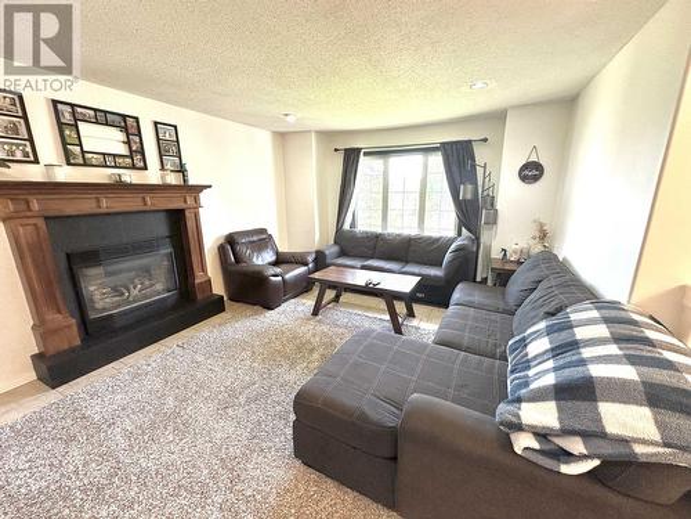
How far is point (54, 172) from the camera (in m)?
2.123
